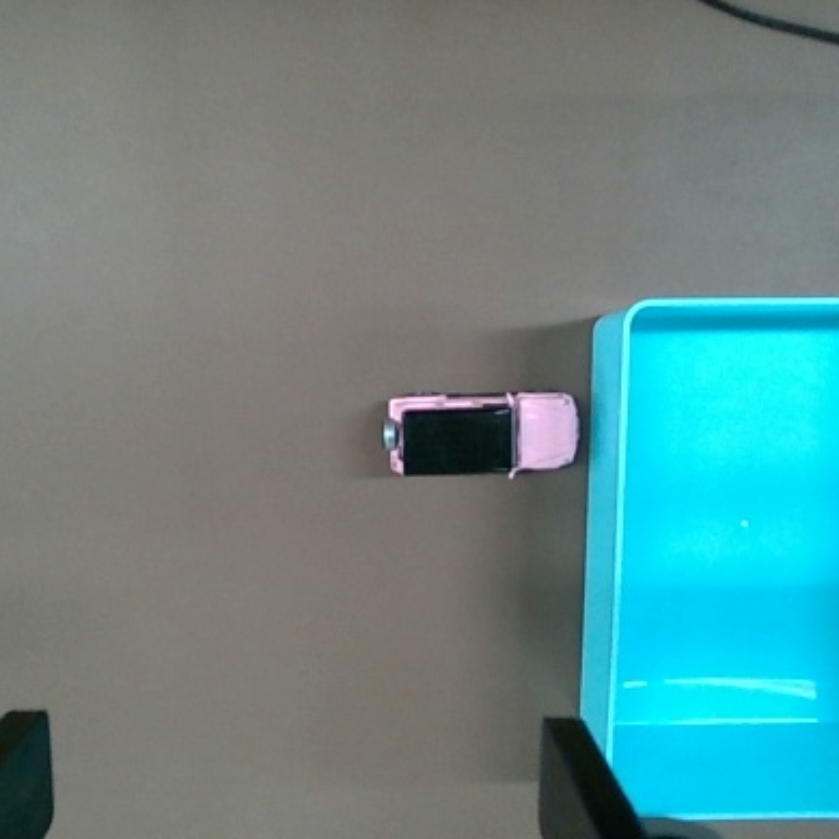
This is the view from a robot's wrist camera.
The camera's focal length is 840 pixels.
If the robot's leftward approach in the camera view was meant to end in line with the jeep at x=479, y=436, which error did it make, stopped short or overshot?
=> Overshot.
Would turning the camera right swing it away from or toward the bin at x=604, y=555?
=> Toward.
